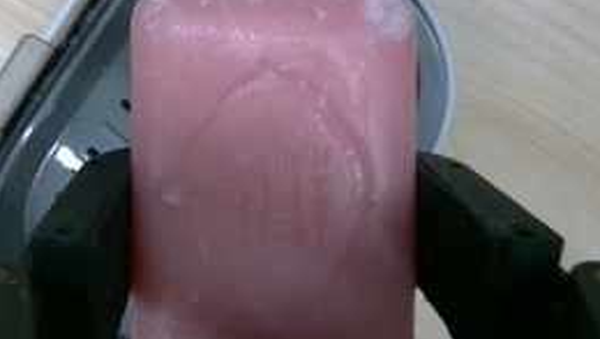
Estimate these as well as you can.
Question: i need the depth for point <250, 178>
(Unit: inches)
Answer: 3.3 in.

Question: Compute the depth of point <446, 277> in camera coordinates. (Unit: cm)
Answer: 8.5 cm.

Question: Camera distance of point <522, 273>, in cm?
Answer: 7.4 cm.

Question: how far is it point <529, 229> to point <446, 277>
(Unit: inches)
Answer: 0.6 in.

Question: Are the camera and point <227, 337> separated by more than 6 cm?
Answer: Yep.

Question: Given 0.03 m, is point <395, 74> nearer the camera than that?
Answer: Nope.

